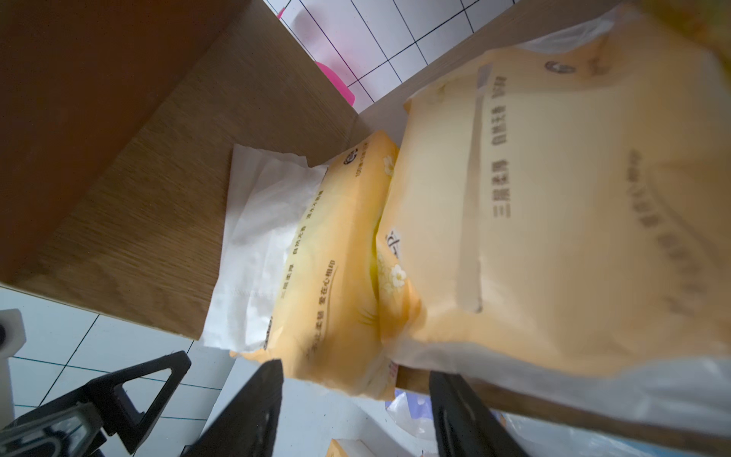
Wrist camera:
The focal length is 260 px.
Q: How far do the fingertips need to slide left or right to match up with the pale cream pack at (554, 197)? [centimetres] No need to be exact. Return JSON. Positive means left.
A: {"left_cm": -5}
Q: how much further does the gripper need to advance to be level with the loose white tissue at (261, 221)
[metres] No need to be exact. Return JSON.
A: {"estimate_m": 0.08}
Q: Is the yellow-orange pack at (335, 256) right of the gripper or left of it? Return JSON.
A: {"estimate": "left"}
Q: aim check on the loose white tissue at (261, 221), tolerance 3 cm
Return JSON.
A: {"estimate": false}
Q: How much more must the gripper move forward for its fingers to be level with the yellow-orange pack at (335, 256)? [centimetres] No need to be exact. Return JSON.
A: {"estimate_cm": 3}
